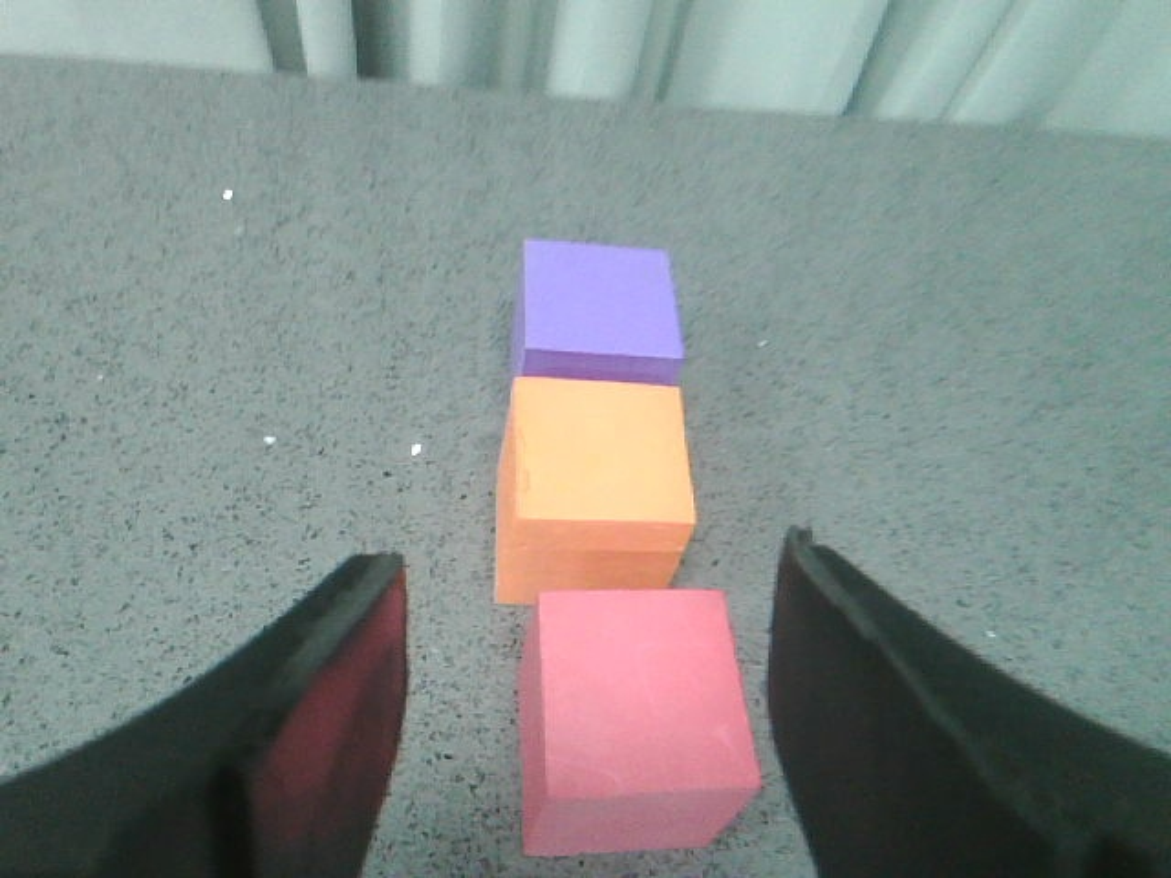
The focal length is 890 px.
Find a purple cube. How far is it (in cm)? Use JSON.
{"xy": [595, 306], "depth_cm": 34.8}
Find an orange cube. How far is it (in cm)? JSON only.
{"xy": [595, 503], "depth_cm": 29.0}
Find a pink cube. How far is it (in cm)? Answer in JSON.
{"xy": [635, 736], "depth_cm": 24.3}
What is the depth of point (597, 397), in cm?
31.8
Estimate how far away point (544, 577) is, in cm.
31.1
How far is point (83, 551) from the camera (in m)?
0.32
